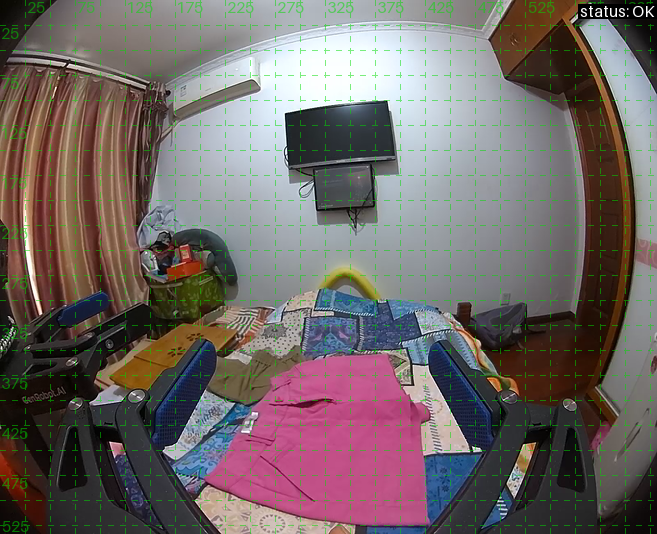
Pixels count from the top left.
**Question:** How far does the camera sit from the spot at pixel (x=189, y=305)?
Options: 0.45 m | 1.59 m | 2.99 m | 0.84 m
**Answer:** 1.59 m

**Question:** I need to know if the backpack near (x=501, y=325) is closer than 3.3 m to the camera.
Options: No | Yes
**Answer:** Yes

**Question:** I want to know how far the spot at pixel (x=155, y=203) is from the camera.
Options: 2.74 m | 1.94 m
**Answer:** 1.94 m

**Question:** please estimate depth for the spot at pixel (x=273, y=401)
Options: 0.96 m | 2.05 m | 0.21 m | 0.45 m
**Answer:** 0.45 m

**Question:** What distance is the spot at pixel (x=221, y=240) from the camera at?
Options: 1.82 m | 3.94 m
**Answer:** 1.82 m

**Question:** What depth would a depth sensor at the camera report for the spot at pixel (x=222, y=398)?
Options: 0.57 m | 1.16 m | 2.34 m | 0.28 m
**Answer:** 0.57 m

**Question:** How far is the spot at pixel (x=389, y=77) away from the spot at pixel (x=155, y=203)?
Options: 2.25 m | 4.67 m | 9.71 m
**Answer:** 2.25 m

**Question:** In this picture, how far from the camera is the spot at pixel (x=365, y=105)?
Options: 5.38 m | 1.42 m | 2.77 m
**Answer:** 1.42 m

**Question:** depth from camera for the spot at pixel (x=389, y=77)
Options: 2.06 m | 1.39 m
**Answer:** 1.39 m

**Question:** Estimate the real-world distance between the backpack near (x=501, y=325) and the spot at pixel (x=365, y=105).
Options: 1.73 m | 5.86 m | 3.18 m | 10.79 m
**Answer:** 1.73 m

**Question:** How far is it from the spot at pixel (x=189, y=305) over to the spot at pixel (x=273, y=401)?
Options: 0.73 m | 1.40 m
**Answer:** 1.40 m

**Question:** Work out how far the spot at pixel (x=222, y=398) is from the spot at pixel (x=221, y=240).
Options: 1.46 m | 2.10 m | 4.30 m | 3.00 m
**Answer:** 1.46 m

